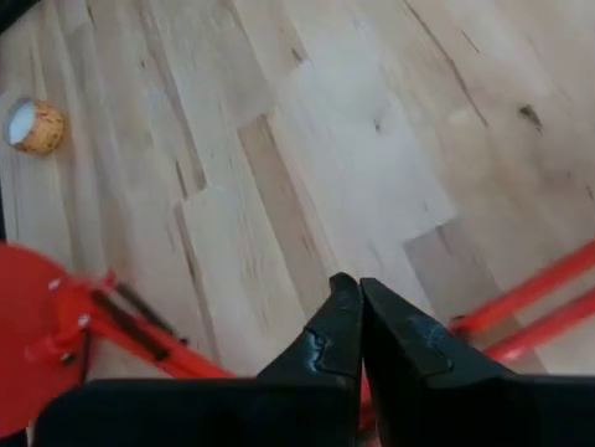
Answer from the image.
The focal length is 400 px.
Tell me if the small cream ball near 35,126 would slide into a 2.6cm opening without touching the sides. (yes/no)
no

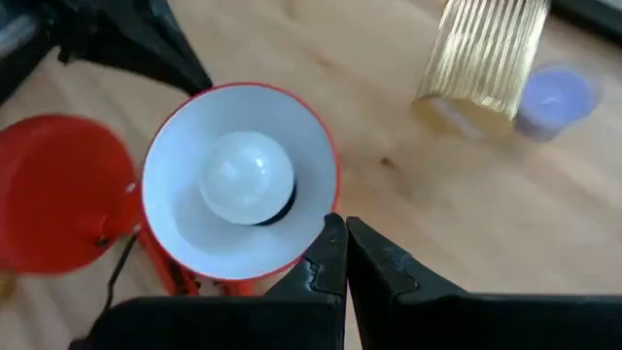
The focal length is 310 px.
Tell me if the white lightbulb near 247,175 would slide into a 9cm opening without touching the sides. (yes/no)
yes

